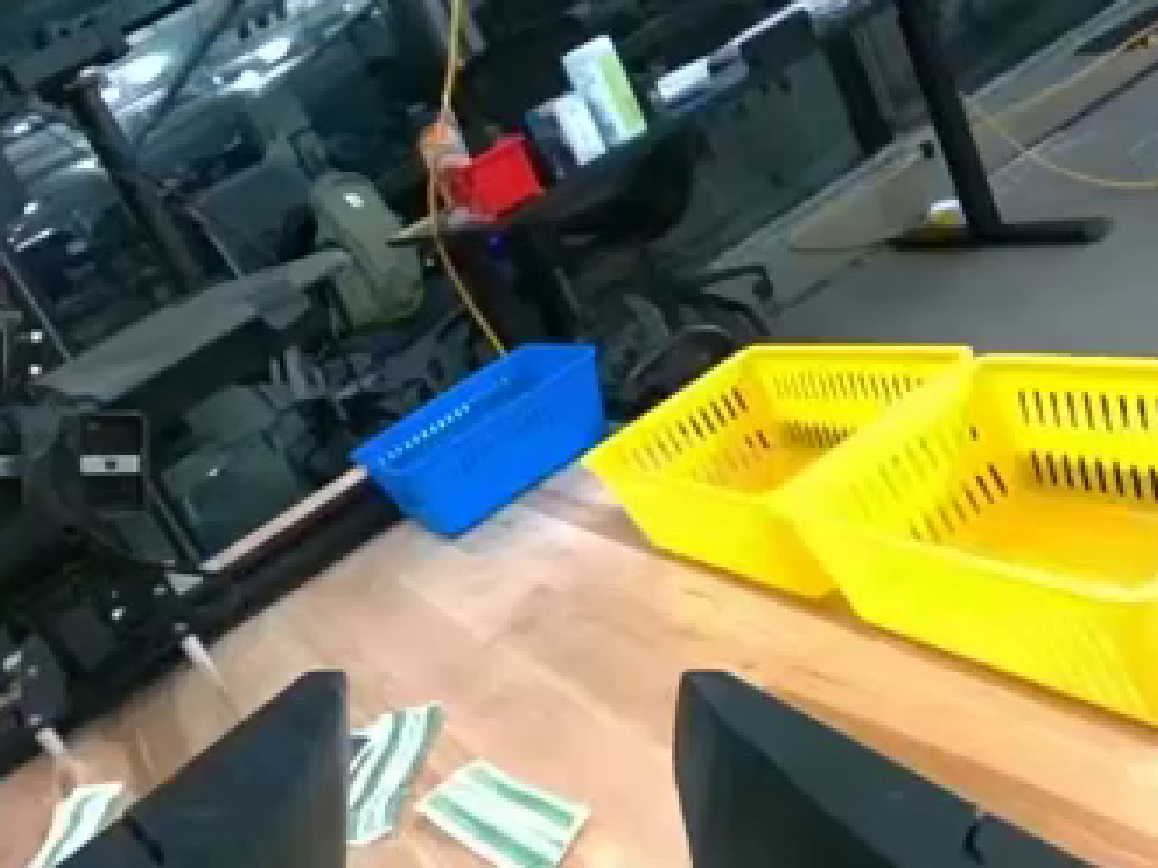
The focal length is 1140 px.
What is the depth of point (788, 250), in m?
3.783
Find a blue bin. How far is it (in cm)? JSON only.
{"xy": [474, 449], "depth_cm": 70.1}
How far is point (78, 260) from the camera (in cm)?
286.0
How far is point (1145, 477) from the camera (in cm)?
38.3
